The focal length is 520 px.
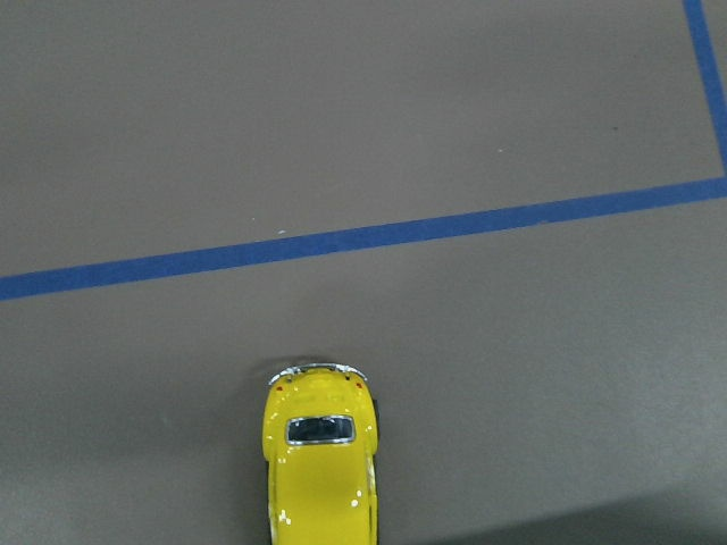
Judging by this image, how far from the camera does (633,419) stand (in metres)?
0.237

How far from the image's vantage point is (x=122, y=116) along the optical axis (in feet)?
0.774

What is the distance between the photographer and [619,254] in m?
0.244

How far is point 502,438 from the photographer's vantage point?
9.12 inches

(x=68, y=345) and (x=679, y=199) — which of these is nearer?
(x=68, y=345)

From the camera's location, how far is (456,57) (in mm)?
250

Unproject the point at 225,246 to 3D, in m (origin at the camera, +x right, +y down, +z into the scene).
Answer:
(-0.061, -0.010, 0.232)

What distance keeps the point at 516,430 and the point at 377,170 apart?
0.132 metres

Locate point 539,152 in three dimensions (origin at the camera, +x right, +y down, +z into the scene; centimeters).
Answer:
(8.3, -5.6, 24.7)

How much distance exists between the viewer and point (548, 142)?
24.8cm

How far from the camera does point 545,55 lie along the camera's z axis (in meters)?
0.253

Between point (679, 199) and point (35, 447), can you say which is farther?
point (679, 199)

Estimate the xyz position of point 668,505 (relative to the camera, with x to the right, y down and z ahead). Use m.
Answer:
(0.137, 0.106, 0.234)

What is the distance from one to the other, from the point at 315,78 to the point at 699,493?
0.258 metres

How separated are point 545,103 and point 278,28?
0.430ft

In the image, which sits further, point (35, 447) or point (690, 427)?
point (690, 427)

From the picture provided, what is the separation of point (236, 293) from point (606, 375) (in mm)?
170

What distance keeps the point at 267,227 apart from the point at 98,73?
0.105m

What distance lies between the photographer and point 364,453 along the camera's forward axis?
19.6 centimetres

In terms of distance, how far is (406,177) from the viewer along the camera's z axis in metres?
0.241
